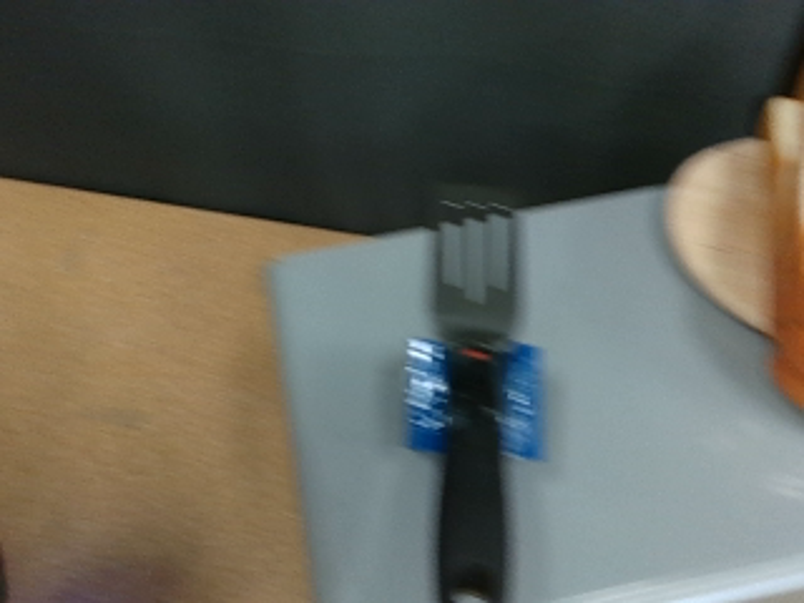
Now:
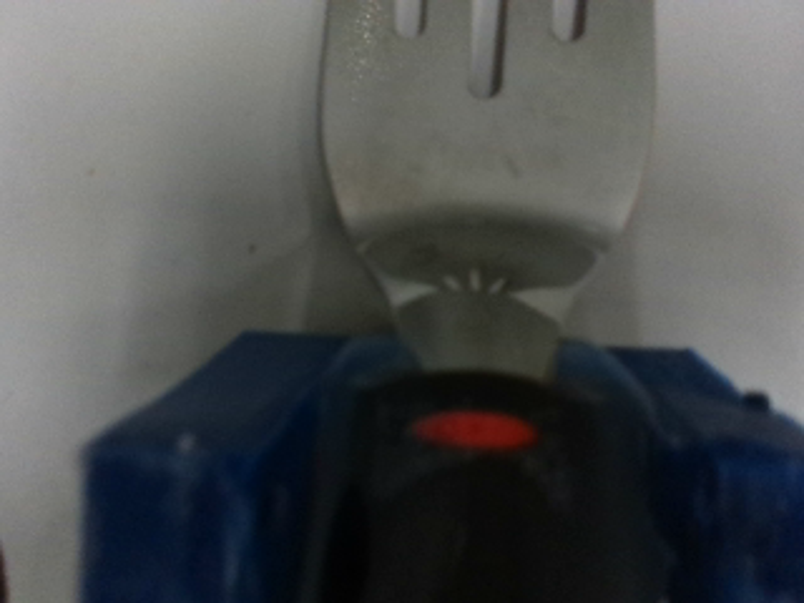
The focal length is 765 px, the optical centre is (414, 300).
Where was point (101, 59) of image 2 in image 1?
[364, 289]
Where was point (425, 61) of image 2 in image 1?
[460, 291]
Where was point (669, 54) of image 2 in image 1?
[529, 293]
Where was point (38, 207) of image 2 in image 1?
[347, 329]
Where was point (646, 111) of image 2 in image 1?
[520, 306]
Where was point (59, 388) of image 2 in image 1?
[354, 376]
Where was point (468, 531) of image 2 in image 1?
[472, 365]
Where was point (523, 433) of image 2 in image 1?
[483, 355]
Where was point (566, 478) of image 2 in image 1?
[490, 360]
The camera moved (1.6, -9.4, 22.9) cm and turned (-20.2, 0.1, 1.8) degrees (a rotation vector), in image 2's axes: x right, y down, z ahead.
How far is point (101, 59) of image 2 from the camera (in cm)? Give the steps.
In image 1: (364, 289)
Lens distortion: small
With the camera's turn undone = (364, 289) rotated by (20.2, -0.1, -1.8) degrees = (354, 8)
Parallax in x = 354 - 101 = 253 px
Pixels from centre = 354 - 414 = -60 px
Depth = (focal length * move right - pixels from centre * move ahead) / parallax = (765 * 1.6 - (-60) * 22.9) / 253 = (1224 - (-1374)) / 253 = 2598 / 253 = 10.3 cm
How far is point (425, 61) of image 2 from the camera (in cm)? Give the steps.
In image 1: (460, 291)
Lens distortion: small
With the camera's turn undone = (460, 291) rotated by (20.2, -0.1, -1.8) degrees = (457, 7)
Parallax in y = 7 - 61 = -54 px
Pixels from centre = 7 - 300 = -293 px
Depth = (focal length * move down - pixels from centre * move ahead) / parallax = (765 * (-9.4) - (-293) * 22.9) / (-54) = (-7191 - (-6709.7)) / (-54) = -481.3 / (-54) = 8.9 cm
